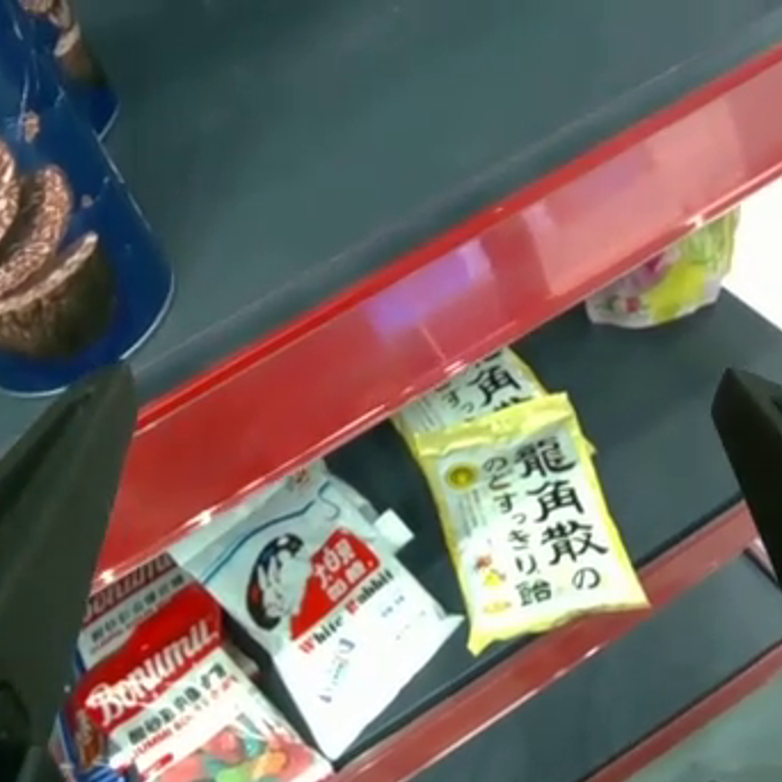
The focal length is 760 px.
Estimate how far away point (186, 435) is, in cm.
21.2
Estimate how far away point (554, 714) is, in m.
0.891
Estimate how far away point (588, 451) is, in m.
0.630
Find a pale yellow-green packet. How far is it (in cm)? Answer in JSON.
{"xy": [540, 559], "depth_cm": 56.5}
